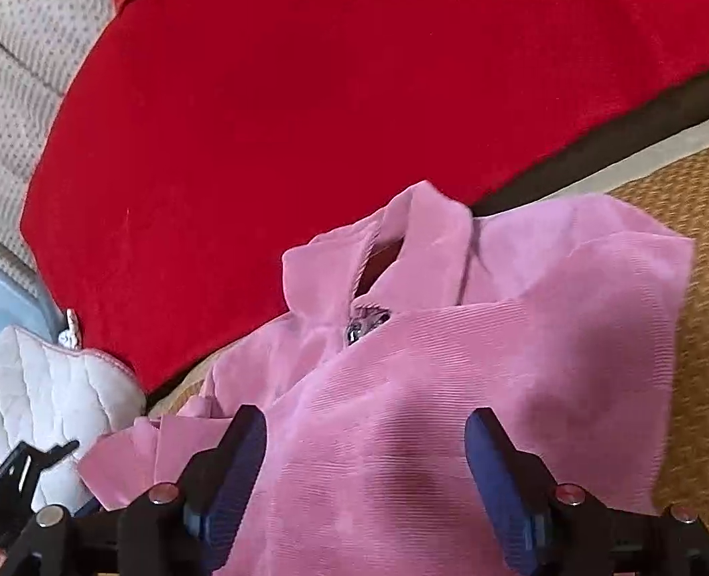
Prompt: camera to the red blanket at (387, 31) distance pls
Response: 28.7 centimeters.

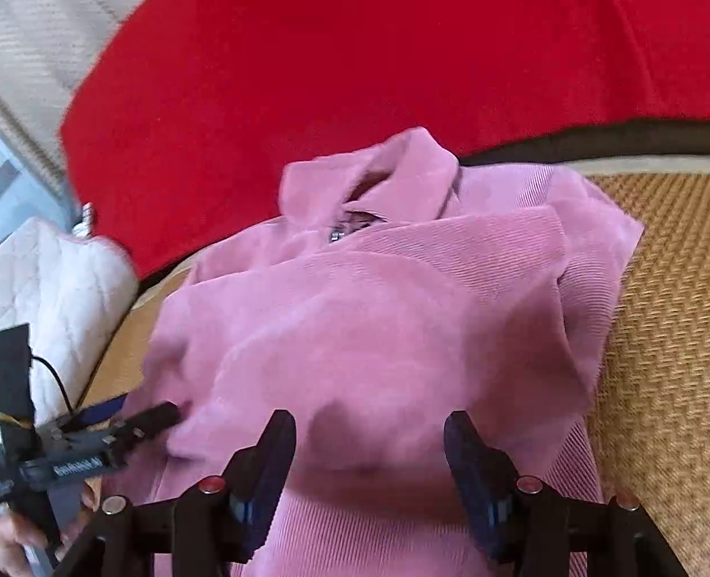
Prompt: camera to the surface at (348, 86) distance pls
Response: 31.6 centimeters.

